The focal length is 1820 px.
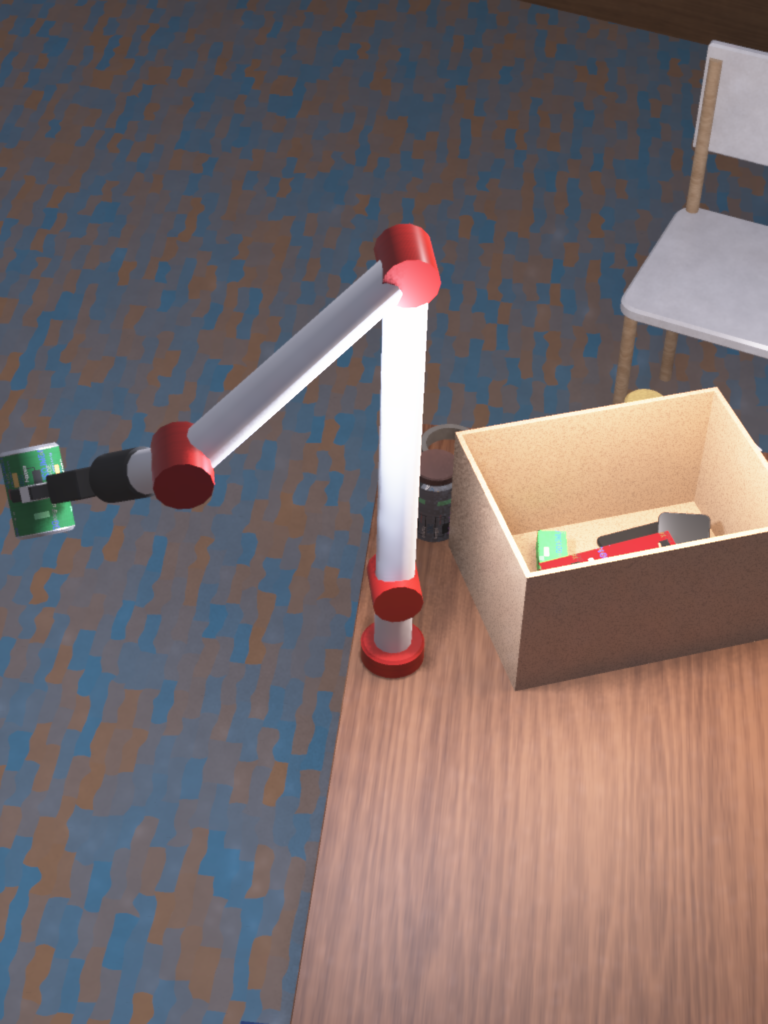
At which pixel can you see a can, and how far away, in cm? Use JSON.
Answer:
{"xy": [34, 473], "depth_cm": 221.6}

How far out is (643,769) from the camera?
2.398 meters

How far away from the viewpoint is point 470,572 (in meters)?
2.610

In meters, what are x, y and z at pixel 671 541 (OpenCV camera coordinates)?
(0.415, 0.043, 2.622)

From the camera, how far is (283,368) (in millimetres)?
2033

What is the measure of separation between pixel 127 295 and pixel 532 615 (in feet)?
7.461

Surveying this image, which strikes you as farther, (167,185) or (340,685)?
(167,185)

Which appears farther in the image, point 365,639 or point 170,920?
point 170,920

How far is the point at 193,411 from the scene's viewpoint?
13.437 ft

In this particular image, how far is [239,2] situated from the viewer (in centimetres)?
553.0

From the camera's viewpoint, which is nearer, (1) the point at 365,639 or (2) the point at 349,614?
(1) the point at 365,639

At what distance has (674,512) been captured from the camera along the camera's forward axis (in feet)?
9.070

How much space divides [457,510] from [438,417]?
1494 millimetres

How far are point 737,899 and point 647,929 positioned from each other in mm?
125

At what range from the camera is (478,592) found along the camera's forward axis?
2.587 metres

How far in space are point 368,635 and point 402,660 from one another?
6.5 centimetres

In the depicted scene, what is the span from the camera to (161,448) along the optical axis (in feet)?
6.600

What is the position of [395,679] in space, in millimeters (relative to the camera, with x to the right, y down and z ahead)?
(16, 231, 2506)
